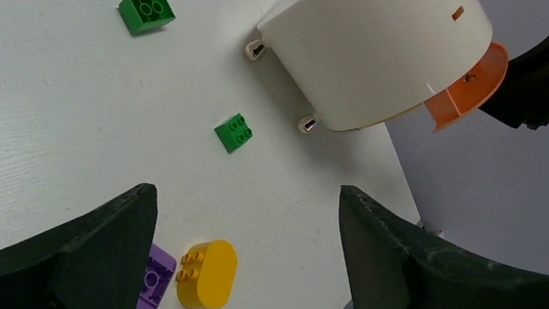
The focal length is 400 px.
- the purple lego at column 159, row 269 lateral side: left
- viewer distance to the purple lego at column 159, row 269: 13.5 in
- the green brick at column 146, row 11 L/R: left
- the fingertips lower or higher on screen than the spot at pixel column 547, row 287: higher
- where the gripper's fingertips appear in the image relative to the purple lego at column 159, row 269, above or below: above
